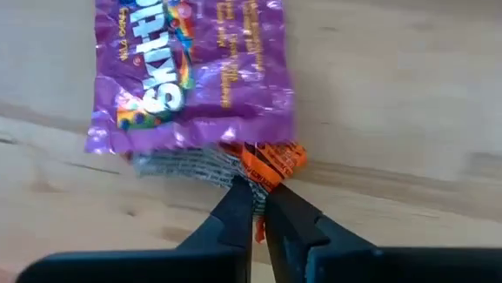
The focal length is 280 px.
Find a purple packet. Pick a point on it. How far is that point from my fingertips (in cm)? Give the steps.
Where the fingertips would meet: pixel (264, 191), depth ≈ 10.9 cm
Purple packet: pixel (194, 90), depth ≈ 10.2 cm
Forward = object depth - fingertip depth = 10.2 - 10.9 = -0.7 cm
Right of the fingertips ≈ -2.6 cm
Down from the fingertips ≈ -3.8 cm
Distance = √(forward² + right² + down²) = √((-0.7)² + (-2.6)² + (-3.8)²) = 4.7 cm
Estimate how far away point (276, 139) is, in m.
0.101
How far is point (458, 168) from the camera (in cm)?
11.2
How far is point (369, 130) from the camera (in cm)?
11.4
